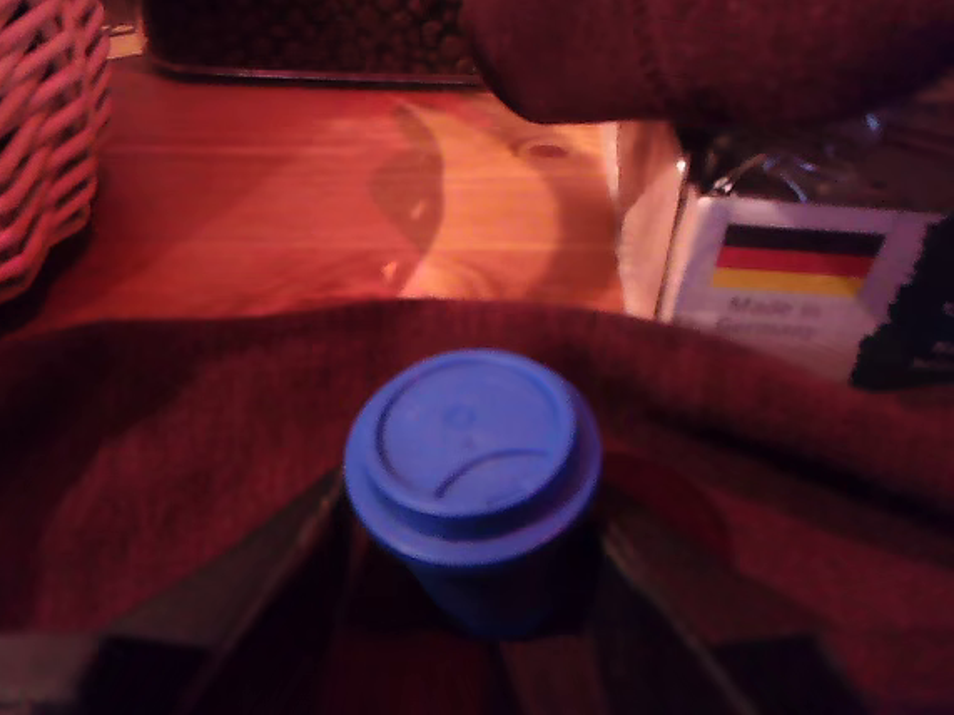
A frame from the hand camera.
How long is the German-flag sticker located at <762, 259> in actual size?
I'd put the German-flag sticker located at <762, 259> at 0.026 m.
